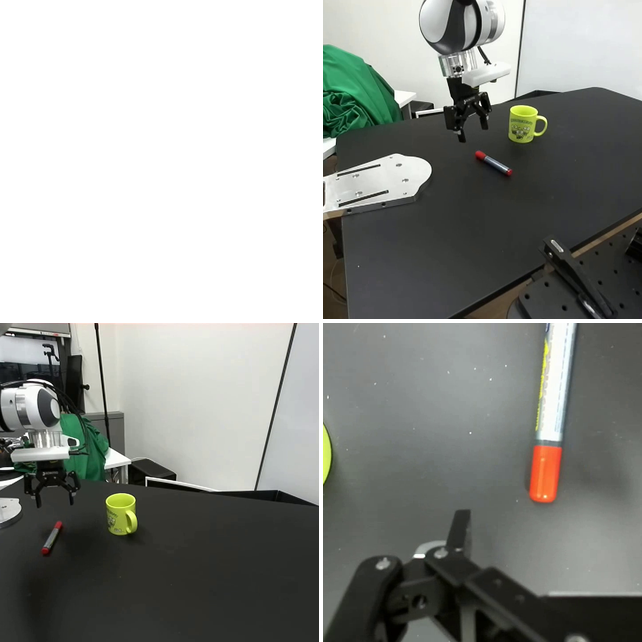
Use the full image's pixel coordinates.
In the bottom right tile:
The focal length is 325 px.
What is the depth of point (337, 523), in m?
0.233
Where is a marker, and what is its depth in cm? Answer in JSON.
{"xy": [555, 389], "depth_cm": 20.1}
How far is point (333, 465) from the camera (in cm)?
22.9
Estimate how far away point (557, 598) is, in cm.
9.6
